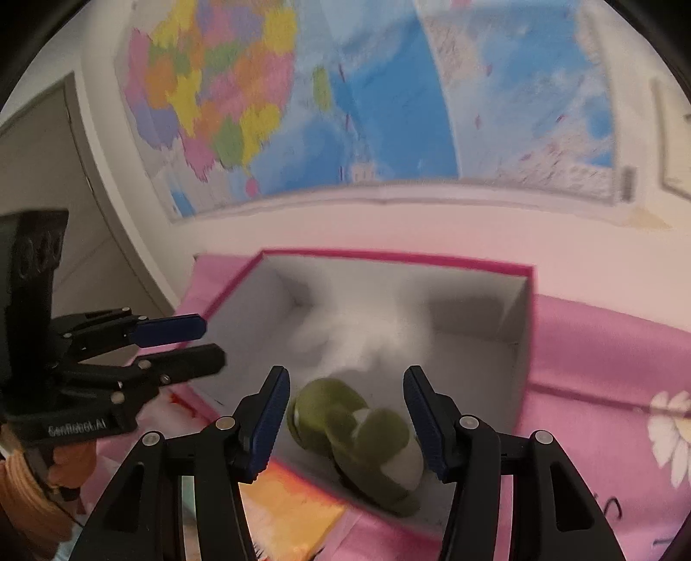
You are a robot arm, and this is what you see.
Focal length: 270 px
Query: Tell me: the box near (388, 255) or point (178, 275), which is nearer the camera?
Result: The box near (388, 255)
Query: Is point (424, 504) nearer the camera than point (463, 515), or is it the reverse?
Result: Point (463, 515)
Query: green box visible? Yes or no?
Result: No
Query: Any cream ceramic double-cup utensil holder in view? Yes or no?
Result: No
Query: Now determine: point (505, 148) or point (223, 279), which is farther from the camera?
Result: Point (223, 279)
